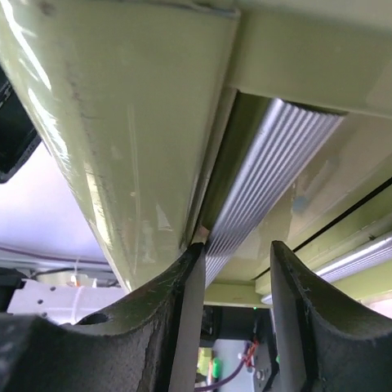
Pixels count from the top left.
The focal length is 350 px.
what is distance of pixel x=140, y=87 to the camera
A. 4.7cm
B. 6.9cm
B. 6.9cm
need distance the ribbed drawer handle at x=269, y=171 to pixel x=196, y=206
A. 2.1cm
B. 3.2cm
B. 3.2cm
Now determine: the ribbed drawer handle at x=269, y=171 or pixel x=219, y=37, which is farther from the camera?
A. pixel x=219, y=37
B. the ribbed drawer handle at x=269, y=171
B. the ribbed drawer handle at x=269, y=171
What's the camera depth reading for pixel x=92, y=125?
A. 7.9cm
B. 4.4cm
C. 14.2cm
D. 25.5cm
A. 7.9cm
Please give distance of pixel x=140, y=87 from pixel x=260, y=251.
A. 17.2cm
B. 8.0cm
A. 17.2cm
What is the distance between the camera and pixel x=71, y=140?
A. 3.1cm
B. 8.5cm
C. 5.2cm
D. 1.9cm
B. 8.5cm
what's the real distance pixel x=71, y=140 to pixel x=219, y=37
A. 10.3cm
B. 6.8cm
C. 4.5cm
C. 4.5cm
